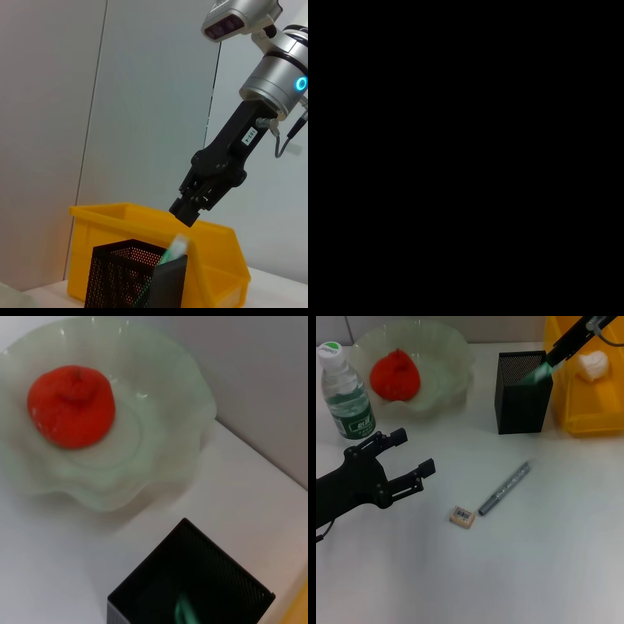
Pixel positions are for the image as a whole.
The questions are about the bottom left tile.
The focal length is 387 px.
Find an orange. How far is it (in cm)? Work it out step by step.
Position in the image: (71, 406)
Edge pixels: (30, 414), (113, 399)
Size in pixels = sqrt((113 - 30)**2 + (414 - 399)**2) = 84 px
Real size ~ 8.2 cm
Depth = focal length * real size / size in pixels = 387 * 8.2 / 84 = 37.8 cm
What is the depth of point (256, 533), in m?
0.367
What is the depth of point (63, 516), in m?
0.365
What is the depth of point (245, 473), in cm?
39.8
